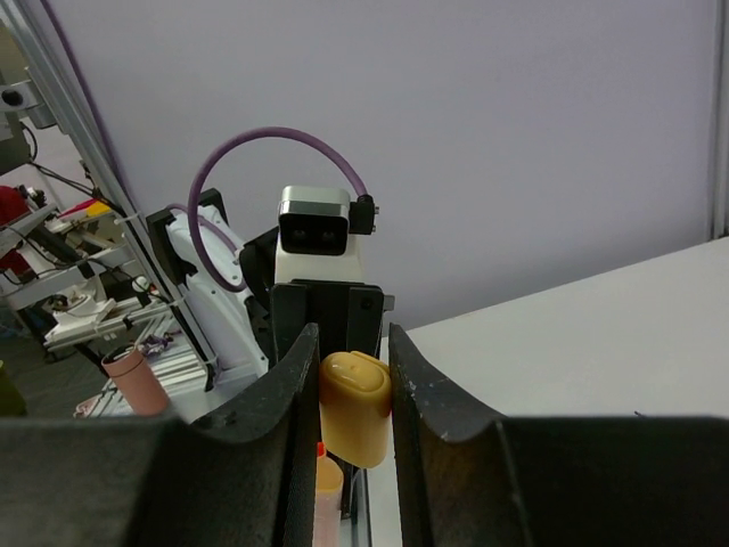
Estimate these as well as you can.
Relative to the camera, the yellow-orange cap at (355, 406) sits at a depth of 12 centimeters.
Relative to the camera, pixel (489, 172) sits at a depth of 78 centimeters.
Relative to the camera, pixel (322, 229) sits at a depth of 27 centimeters.
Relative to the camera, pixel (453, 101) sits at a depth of 72 centimeters.
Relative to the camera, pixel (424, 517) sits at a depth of 7 centimeters.
